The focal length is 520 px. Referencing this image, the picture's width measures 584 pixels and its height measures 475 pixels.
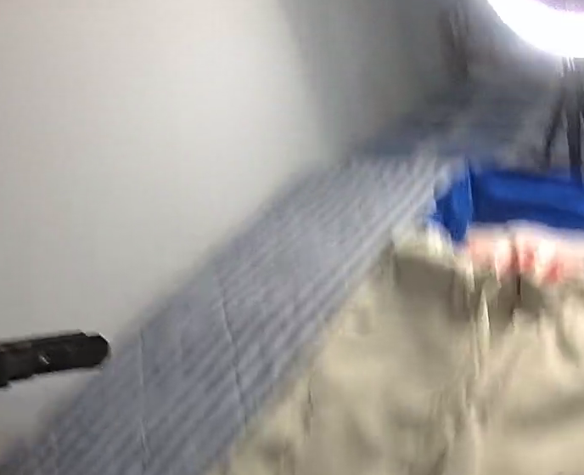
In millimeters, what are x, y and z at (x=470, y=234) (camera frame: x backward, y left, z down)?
(-617, -216, -10)

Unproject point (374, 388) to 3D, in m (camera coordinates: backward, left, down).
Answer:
(-0.438, -0.072, 0.130)

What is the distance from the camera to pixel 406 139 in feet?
3.303

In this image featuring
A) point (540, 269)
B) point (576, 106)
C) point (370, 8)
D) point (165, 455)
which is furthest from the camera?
point (370, 8)

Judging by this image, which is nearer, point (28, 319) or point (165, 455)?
point (165, 455)

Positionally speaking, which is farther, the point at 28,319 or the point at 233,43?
the point at 233,43

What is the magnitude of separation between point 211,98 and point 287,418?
504mm

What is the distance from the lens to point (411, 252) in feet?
1.750

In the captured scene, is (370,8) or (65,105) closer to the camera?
(65,105)

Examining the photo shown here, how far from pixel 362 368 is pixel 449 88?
103.3 cm

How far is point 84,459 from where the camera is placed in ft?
1.481

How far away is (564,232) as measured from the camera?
1.871 feet

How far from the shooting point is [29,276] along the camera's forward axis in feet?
1.878

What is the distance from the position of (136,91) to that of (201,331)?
1.084 ft

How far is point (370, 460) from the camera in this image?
1.227ft

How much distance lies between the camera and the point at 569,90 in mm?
671

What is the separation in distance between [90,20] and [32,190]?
222 mm

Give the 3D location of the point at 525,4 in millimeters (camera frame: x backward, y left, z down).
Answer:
(-633, -310, -344)

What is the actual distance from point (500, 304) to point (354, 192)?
35.7 cm

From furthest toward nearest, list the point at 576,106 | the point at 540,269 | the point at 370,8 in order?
the point at 370,8 → the point at 576,106 → the point at 540,269

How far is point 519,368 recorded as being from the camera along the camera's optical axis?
16.30 inches

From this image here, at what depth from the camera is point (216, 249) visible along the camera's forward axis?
0.810 metres

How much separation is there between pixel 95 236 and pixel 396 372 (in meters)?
0.413
